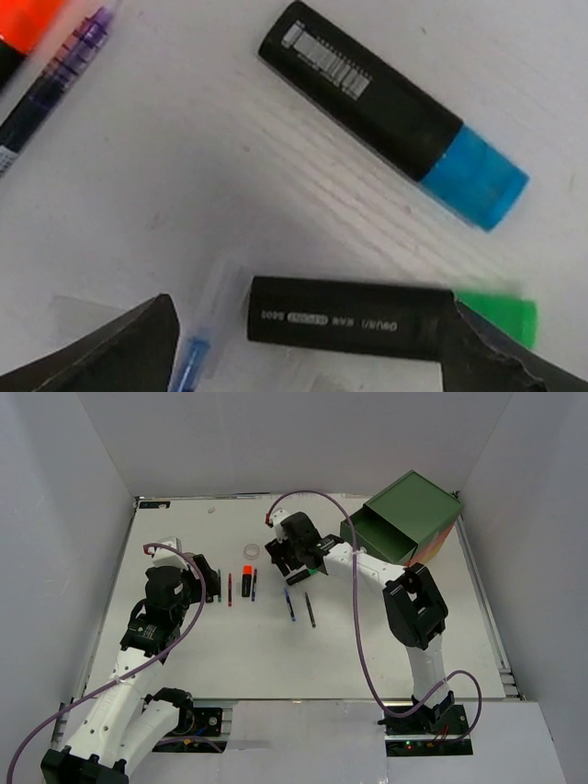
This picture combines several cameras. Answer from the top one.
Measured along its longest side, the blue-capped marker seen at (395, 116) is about 0.103 m.
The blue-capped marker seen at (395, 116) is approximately 0.026 m in width.
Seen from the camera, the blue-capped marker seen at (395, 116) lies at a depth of 0.212 m.
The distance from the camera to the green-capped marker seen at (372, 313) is 0.219 m.
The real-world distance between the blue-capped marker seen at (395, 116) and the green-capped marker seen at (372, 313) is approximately 0.069 m.
